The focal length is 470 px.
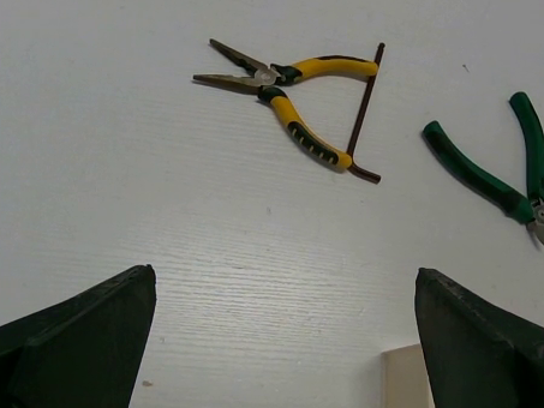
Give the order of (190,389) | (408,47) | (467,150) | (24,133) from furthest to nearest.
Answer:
(408,47) > (467,150) > (24,133) > (190,389)

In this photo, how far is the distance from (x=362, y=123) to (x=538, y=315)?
0.739 feet

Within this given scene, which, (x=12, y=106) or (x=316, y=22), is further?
(x=316, y=22)

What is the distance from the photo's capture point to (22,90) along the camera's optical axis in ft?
1.243

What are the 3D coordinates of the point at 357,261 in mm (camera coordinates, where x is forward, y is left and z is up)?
(373, -68, -46)

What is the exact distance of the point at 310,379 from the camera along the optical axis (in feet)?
1.092

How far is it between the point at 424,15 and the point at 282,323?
0.352 meters

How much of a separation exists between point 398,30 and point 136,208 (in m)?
0.309

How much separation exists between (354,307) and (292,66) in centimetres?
21.4

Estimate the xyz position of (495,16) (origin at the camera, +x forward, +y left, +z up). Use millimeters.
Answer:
(506, -244, 205)

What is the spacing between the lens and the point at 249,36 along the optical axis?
436 mm

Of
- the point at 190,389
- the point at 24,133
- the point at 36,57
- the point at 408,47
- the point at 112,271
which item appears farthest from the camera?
the point at 408,47

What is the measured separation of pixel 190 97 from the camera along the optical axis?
0.402 m

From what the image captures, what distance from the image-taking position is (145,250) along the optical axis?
34.8 centimetres

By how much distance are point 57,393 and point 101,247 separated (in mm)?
263

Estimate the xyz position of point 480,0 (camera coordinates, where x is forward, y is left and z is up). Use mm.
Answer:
(511, -229, 223)

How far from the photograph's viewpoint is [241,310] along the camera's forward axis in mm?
343

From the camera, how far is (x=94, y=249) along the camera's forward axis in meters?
0.342

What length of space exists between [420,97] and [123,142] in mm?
272

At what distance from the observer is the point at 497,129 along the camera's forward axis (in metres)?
0.449

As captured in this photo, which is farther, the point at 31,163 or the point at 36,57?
the point at 36,57

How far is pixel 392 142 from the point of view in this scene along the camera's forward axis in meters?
0.421

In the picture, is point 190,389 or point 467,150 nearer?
point 190,389
